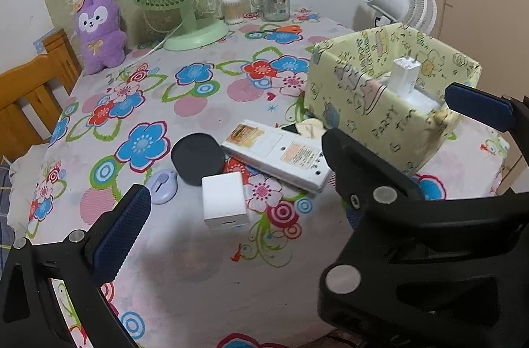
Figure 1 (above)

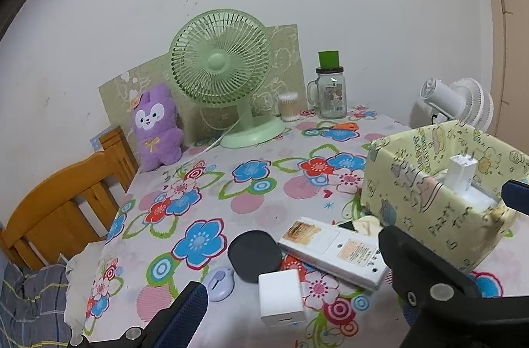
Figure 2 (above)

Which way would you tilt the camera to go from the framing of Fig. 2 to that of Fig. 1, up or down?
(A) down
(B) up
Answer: A
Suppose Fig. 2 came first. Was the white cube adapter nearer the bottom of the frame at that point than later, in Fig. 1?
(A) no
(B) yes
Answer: B
